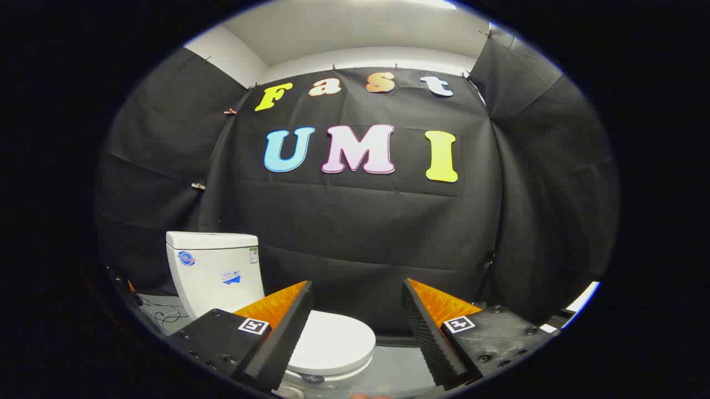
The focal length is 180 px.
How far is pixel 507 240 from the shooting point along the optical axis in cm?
62.9

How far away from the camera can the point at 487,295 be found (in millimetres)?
637

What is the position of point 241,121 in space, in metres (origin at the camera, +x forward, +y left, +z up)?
(1.117, 0.997, 0.823)

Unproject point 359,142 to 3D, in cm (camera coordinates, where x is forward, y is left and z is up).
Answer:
(87.9, 0.2, 37.6)

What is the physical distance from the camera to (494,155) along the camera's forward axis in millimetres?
727

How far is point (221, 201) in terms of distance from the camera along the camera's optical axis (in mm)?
1022

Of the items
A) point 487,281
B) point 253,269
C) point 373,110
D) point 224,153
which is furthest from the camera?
point 224,153

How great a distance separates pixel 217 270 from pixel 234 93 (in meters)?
1.737

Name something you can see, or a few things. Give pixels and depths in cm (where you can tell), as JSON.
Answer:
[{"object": "tank", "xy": [216, 271], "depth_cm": 39.9}, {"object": "toilet lid", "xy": [333, 343]}]

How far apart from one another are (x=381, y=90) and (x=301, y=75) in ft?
2.599

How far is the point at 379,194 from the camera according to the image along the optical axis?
0.814 m

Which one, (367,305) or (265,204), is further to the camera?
(265,204)

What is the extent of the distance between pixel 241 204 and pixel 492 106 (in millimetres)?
1699

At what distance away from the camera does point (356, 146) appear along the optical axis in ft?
2.879

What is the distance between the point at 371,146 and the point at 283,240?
709 millimetres

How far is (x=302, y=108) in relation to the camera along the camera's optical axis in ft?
3.283

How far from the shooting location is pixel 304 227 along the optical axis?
856 mm

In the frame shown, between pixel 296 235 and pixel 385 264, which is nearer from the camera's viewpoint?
pixel 385 264
